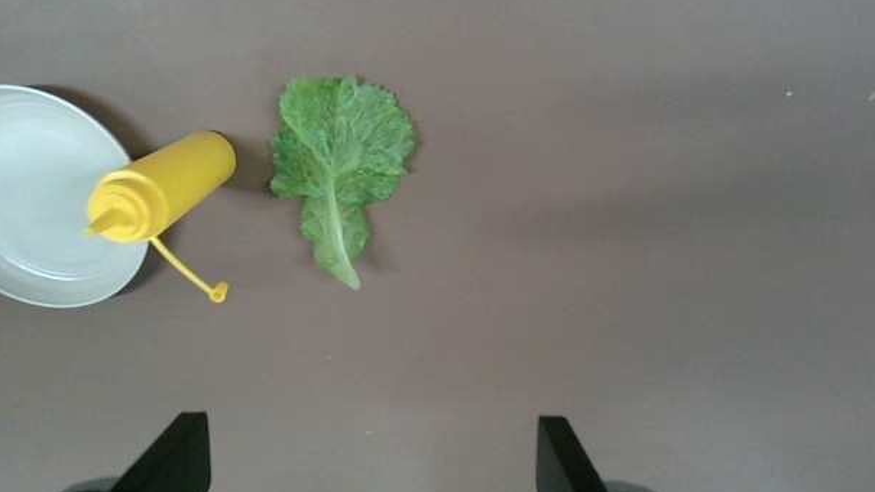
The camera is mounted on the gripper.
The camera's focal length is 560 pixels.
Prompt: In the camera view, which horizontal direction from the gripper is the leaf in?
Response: left

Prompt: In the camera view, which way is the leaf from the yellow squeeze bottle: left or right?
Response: right

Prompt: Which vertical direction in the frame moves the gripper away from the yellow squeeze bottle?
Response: down

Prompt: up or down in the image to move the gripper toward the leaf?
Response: up

